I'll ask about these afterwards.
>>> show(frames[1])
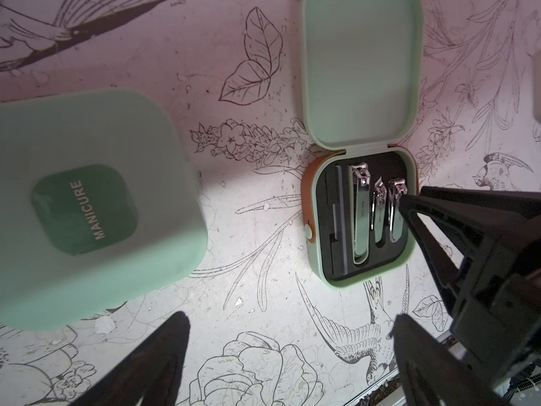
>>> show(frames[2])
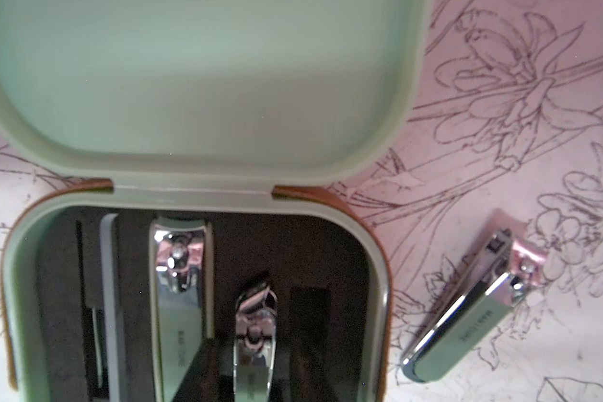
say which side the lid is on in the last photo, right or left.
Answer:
left
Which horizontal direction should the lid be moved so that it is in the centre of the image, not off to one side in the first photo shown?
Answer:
left
